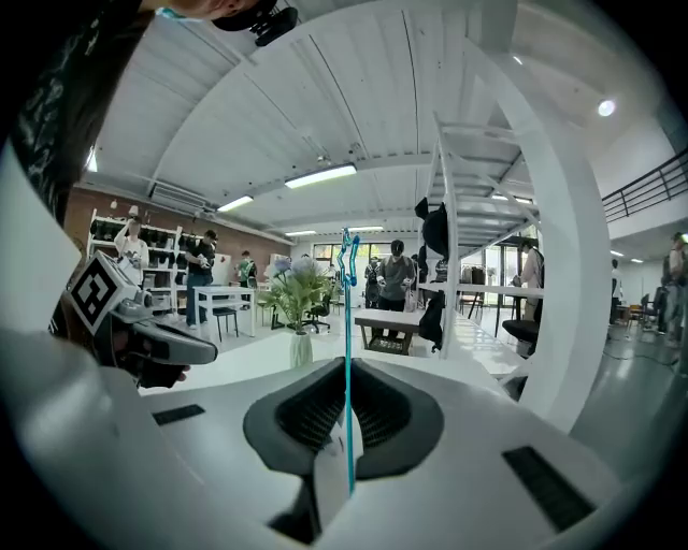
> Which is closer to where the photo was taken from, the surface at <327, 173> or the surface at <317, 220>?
surface at <327, 173>
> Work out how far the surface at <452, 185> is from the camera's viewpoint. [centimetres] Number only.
64
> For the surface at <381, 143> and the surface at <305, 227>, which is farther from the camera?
surface at <305, 227>
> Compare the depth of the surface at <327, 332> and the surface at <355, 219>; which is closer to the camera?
surface at <327, 332>
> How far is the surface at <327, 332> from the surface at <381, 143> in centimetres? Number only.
357
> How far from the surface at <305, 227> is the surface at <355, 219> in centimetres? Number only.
159
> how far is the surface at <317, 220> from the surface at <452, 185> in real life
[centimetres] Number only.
461
